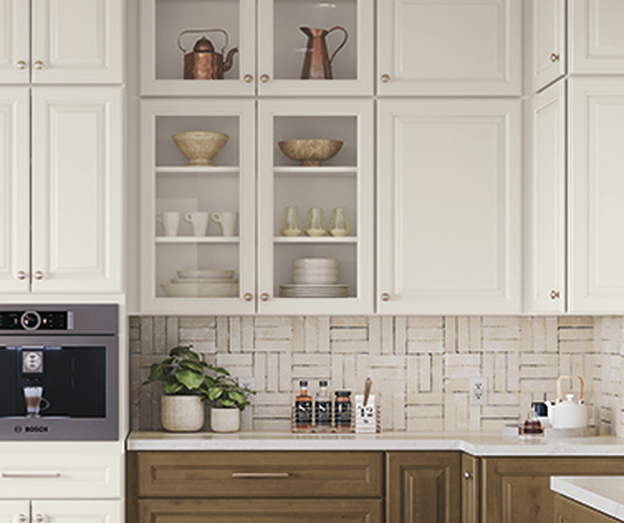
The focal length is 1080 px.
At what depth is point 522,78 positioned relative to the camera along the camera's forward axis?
14.1 ft

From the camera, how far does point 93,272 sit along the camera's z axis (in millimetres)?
3888

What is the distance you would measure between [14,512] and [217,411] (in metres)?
0.87

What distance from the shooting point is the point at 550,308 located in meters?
4.01

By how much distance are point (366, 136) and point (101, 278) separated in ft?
3.83

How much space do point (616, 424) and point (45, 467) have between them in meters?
2.17

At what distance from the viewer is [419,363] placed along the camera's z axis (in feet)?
14.8

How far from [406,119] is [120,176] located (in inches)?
44.6

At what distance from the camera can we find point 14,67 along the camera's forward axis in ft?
12.9

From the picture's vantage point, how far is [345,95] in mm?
4257

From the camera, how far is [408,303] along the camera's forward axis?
4217mm

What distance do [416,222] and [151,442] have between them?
132cm

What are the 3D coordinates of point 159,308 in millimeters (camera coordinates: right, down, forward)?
(-590, 183, 4168)

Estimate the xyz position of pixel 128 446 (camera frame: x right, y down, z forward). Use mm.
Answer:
(-668, 671, 3881)

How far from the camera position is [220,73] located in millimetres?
4311

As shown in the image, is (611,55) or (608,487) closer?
(608,487)

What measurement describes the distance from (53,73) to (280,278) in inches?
47.3

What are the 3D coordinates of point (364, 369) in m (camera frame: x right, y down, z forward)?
(0.22, 0.45, 4.50)

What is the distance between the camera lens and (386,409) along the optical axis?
449cm

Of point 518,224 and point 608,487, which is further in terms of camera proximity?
point 518,224
